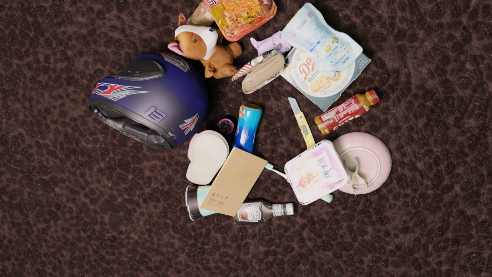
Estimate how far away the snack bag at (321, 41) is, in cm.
89.9
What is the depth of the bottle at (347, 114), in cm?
96.8
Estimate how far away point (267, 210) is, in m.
1.096
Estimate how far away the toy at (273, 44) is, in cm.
96.6
